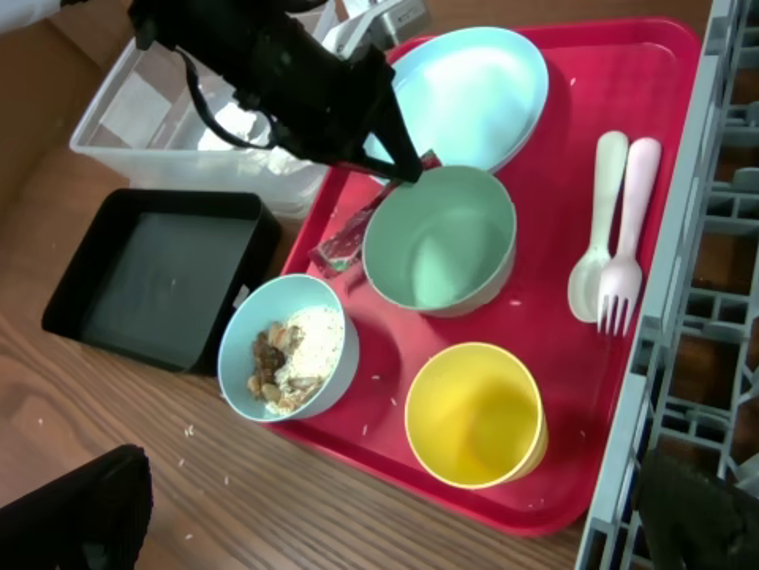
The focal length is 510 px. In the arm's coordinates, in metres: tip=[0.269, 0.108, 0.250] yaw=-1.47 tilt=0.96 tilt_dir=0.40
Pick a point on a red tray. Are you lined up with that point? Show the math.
Red tray: at (622, 64)
Spot straight below the gripper: (561, 521)
Gap right in the image ~ 0.096 m
Gap up in the image ~ 0.345 m
Image right, in the arm's axes = (cos(yaw), sin(yaw)) = (cos(-1.47), sin(-1.47)) = (0.101, -0.995)
Image up, in the arm's axes = (-sin(yaw), cos(yaw)) = (0.995, 0.101)
Move = gap right * image right + gap up * image up = 0.096 * (0.101, -0.995) + 0.345 * (0.995, 0.101) = (0.353, -0.061) m
Goal = tip + move = (0.269, 0.108) + (0.353, -0.061) = (0.622, 0.047) m
Length of the move = sqrt(0.353**2 + (-0.061)**2) = 0.358 m
Lined up (within 0.02 m)? 0.358 >= 0.02, so no
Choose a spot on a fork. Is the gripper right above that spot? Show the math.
Fork: at (622, 271)
Spot straight below the gripper: (561, 521)
Gap right in the image ~ 0.060 m
Gap up in the image ~ 0.149 m
Image right, in the arm's axes = (cos(yaw), sin(yaw)) = (cos(-1.47), sin(-1.47)) = (0.101, -0.995)
Image up, in the arm's axes = (-sin(yaw), cos(yaw)) = (0.995, 0.101)
Move = gap right * image right + gap up * image up = 0.060 * (0.101, -0.995) + 0.149 * (0.995, 0.101) = (0.154, -0.045) m
Goal = tip + move = (0.269, 0.108) + (0.154, -0.045) = (0.423, 0.063) m
Length of the move = sqrt(0.154**2 + (-0.045)**2) = 0.160 m
Lined up (within 0.02 m)? 0.160 >= 0.02, so no
